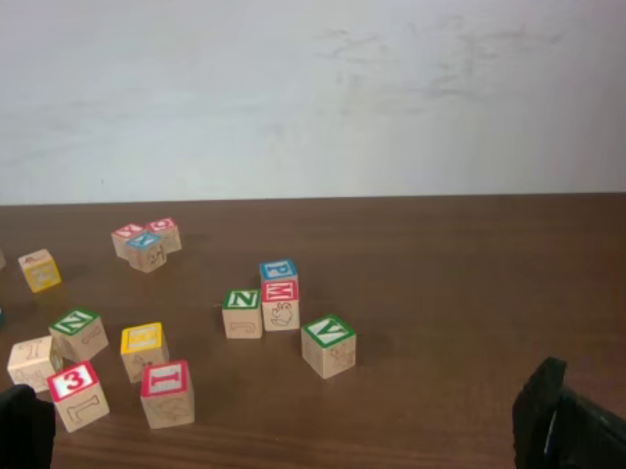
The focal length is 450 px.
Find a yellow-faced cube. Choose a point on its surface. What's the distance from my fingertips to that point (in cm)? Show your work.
Where the fingertips would meet: at (260, 413), depth ≈ 9.5 cm
Yellow-faced cube: at (38, 262), depth ≈ 46.7 cm
Ahead = object depth − fingertip depth = 46.7 − 9.5 = 37.2 cm
Right of the fingertips ≈ -23.2 cm
Down from the fingertips ≈ -2.0 cm
Total distance = √(ahead² + right² + down²) = √(37.2² + (-23.2)² + (-2.0)²) = 43.9 cm
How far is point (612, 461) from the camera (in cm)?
6.7
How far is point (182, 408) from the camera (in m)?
0.300
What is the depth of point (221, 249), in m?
0.520
